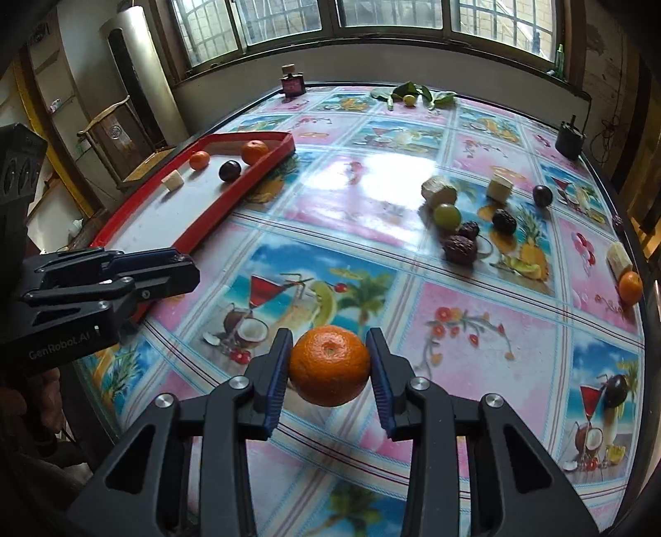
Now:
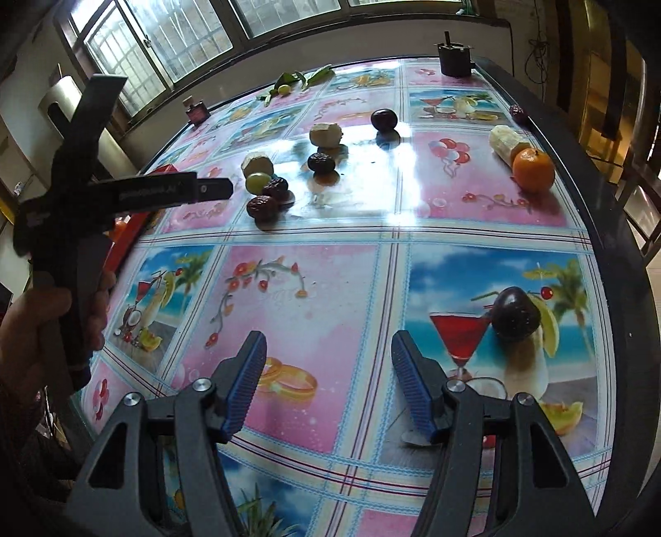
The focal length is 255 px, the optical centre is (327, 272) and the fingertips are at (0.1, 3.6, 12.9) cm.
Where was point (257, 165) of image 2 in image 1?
[446, 194]
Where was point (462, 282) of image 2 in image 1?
[594, 365]
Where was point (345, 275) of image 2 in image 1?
[538, 346]
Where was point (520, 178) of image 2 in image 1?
[623, 292]
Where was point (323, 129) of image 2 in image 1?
[506, 185]
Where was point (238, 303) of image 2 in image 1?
[448, 354]
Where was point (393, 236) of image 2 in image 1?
[563, 319]
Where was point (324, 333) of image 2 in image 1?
[527, 394]
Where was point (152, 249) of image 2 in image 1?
[270, 235]
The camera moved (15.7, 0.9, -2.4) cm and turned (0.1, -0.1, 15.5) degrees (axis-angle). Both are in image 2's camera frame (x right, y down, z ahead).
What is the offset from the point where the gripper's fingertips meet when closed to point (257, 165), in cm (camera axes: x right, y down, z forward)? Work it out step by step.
Match in image 1: (446, 194)
Lens distortion: too large to triangulate
Depth: about 23.3 cm
Right of the camera: about -7.0 cm
Down from the camera: about -10.7 cm
Offset = (right, down, depth) - fingertips = (-7.0, -10.7, 23.3) - (0.1, 3.6, 12.9) = (-7.1, -14.3, 10.4) cm
Between the fingers? no
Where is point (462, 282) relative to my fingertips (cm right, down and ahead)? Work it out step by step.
Match in image 1: (594, 365)
Lens distortion: too large to triangulate
Depth: about 13.2 cm
Right of the camera: about 7.7 cm
Down from the camera: about 0.6 cm
Offset = (right, down, depth) - fingertips = (7.7, 0.6, 13.2) - (0.1, 3.6, 12.9) = (7.6, -3.0, 0.3) cm
Between the fingers? no
